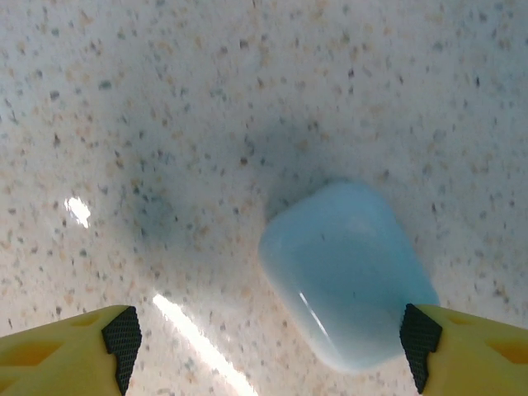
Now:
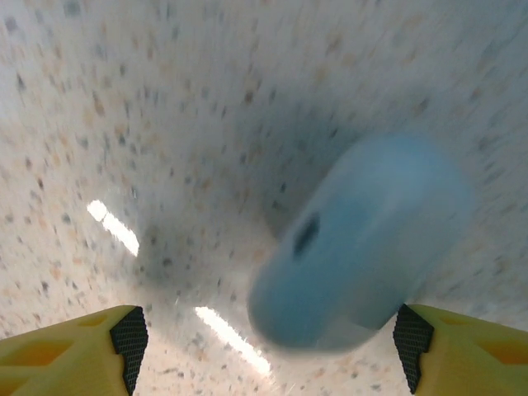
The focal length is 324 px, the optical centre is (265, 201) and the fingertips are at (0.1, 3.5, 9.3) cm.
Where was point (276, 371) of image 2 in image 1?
[258, 395]
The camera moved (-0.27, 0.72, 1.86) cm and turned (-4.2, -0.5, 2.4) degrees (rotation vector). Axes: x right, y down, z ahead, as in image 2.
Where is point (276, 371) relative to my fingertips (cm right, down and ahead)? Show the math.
In image 1: (258, 395)
Lens distortion: small
With the camera's turn undone = (258, 395) rotated by (4.2, 0.5, -2.4) degrees = (268, 364)
Parallax in x = 268 - 276 = -8 px, too small to triangulate
Depth by eye: about 11.1 cm
Right of the camera = (x - centre x) * depth / focal length = (276 - 265) * 11.1 / 324 = 0.4 cm
Down from the camera = (y - centre y) * depth / focal length = (371 - 201) * 11.1 / 324 = 5.8 cm
From the fingertips = (right, down, depth) - fingertips = (0.4, 5.8, 11.1) - (0.1, 3.5, 9.3) = (0.3, 2.3, 1.8) cm
Would the fingertips close on that exact spot? no
